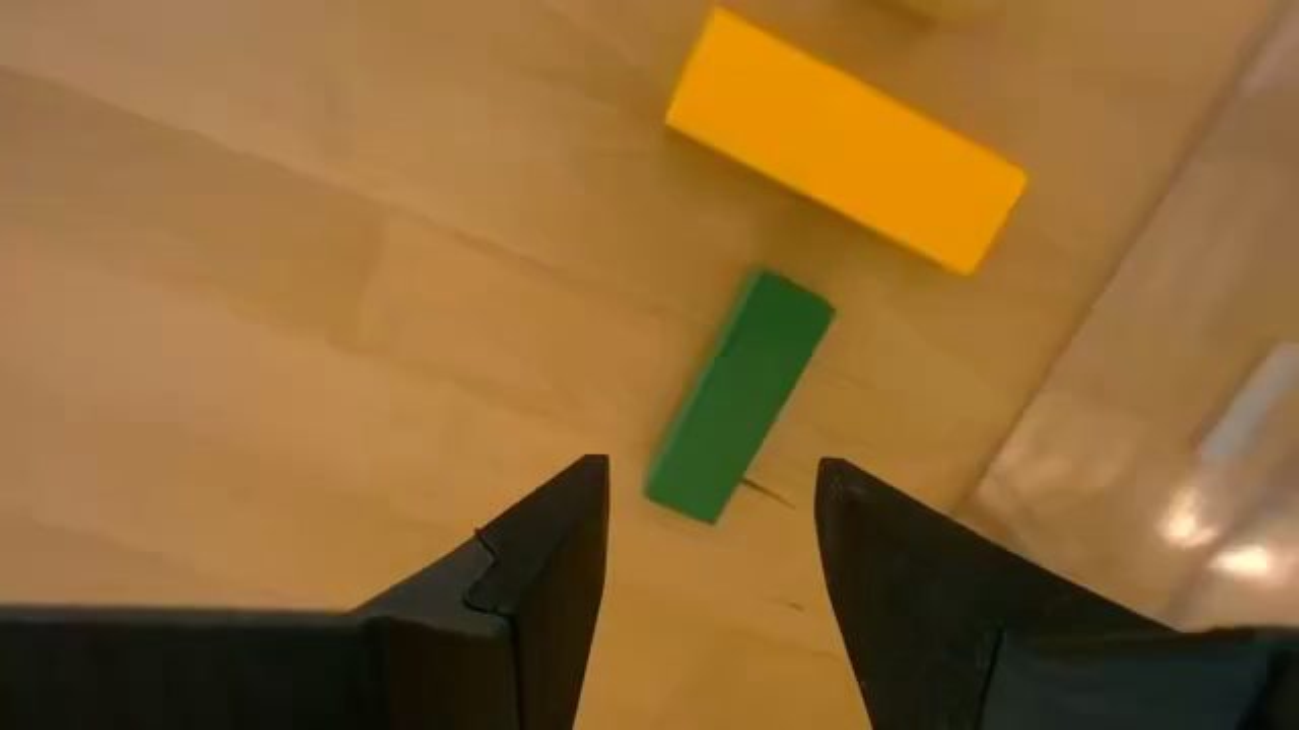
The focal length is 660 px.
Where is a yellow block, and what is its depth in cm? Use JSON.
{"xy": [847, 138], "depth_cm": 18.1}
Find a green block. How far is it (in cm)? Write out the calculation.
Pixel: (739, 394)
Edges: (677, 509), (797, 284)
Span in pixels = √((797 - 677)² + (509 - 284)²) = 255 px
Physical span ≈ 8.1 cm
Depth = focal length · physical span / span in pixels = 660 · 8.1 / 255 = 21.0 cm
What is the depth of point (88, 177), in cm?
19.8
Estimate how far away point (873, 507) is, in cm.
8.2
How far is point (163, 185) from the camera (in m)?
0.198
